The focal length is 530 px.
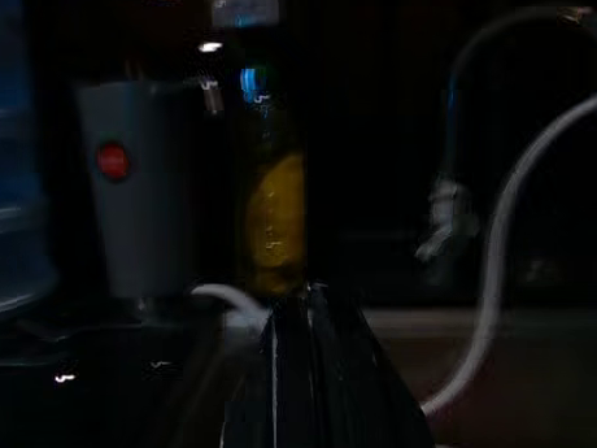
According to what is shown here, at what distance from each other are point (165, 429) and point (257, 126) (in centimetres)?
34.3

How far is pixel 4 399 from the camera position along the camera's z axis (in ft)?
1.22

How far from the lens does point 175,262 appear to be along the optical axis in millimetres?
582

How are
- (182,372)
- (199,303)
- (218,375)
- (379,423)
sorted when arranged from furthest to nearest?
(199,303) → (218,375) → (182,372) → (379,423)

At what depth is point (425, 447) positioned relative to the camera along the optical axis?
0.07 metres

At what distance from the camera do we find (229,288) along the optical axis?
59.7 centimetres

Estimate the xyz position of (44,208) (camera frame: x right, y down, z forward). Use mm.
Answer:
(-285, -18, 575)

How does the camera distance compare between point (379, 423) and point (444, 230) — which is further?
point (444, 230)

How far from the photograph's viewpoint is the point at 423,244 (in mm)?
570

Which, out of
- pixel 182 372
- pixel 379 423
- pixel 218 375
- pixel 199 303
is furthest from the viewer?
pixel 199 303

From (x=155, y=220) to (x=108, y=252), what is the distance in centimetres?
7.1

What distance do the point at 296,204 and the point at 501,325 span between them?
0.838ft

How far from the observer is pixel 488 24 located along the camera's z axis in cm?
55.5

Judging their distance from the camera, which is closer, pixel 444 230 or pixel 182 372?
pixel 182 372

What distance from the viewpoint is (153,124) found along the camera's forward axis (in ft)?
1.77

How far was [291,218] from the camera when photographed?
24.16 inches

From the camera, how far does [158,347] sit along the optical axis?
1.539 ft

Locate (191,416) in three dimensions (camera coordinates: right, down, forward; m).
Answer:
(-0.086, 0.154, 0.418)

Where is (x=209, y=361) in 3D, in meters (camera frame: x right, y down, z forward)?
(-0.086, 0.132, 0.502)

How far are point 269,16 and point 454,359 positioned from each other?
1.447ft

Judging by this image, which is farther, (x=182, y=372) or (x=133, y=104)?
(x=133, y=104)

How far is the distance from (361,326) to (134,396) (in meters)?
0.34
